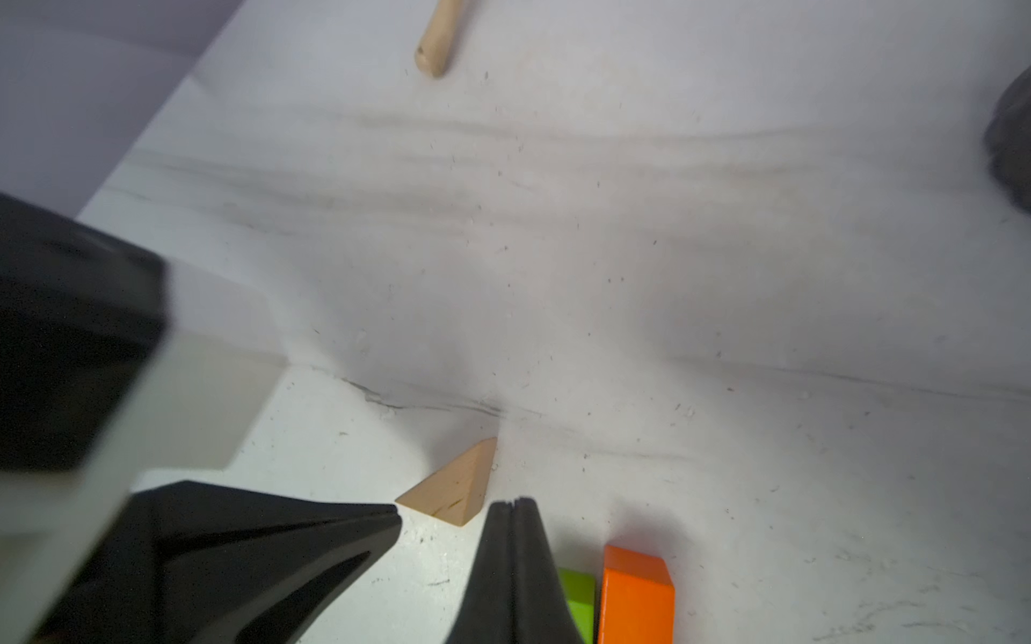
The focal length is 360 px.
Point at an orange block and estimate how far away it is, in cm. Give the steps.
Position in the image: (639, 595)
Endpoints: (602, 594), (674, 598)
Size in the image = sqrt((674 - 602)**2 + (598 - 594)**2) = 72 px
True size ~ 3.0 cm
Depth = focal length * true size / size in the image = 360 * 3.0 / 72 = 15.0 cm
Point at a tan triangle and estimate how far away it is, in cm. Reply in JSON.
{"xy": [449, 495], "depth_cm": 18.4}
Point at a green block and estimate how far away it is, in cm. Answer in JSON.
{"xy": [578, 582], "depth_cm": 17.8}
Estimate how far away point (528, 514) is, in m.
0.09
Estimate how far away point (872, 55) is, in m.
0.20
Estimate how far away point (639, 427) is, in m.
0.20
